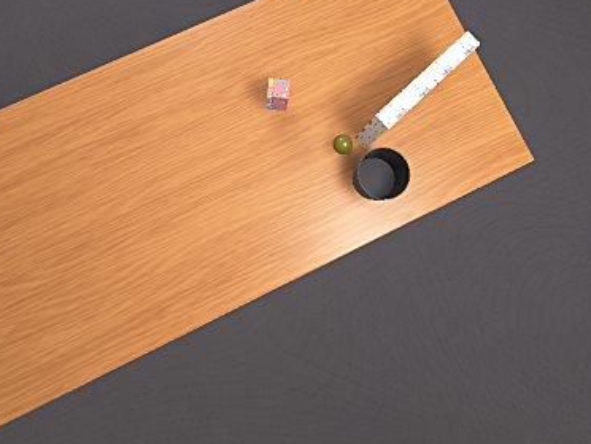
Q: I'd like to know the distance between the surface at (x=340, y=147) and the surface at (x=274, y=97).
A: 18 cm
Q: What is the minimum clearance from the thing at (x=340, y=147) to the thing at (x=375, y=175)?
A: 3 cm
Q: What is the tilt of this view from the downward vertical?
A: 4°
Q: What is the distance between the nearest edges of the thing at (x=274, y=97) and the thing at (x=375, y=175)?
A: 20 cm
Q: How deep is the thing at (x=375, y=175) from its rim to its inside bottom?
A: 8 cm
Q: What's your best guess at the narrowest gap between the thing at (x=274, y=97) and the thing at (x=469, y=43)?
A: 17 cm
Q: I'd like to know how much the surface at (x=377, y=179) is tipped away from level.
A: 0°
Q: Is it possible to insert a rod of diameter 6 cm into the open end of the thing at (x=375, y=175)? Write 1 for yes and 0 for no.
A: 1
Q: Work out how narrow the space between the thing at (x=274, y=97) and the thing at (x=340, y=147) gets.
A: 13 cm
